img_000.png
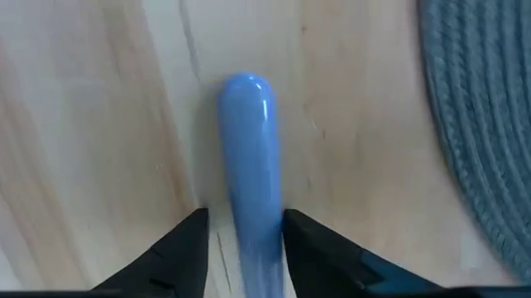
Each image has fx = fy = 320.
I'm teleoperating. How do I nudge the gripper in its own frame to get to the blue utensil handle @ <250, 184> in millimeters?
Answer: 2 left, then 19 up, then 6 back
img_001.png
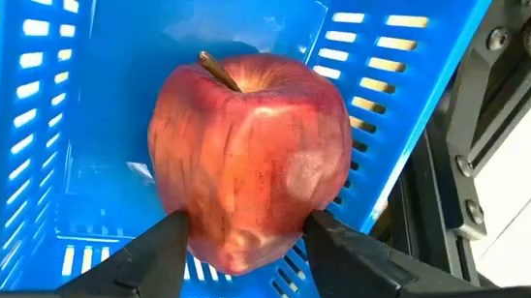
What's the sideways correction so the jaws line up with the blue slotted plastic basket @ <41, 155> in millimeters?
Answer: 85 left
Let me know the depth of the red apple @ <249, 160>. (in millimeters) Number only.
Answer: 88
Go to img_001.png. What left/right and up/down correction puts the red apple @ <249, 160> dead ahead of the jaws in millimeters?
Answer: 3 left, then 28 up
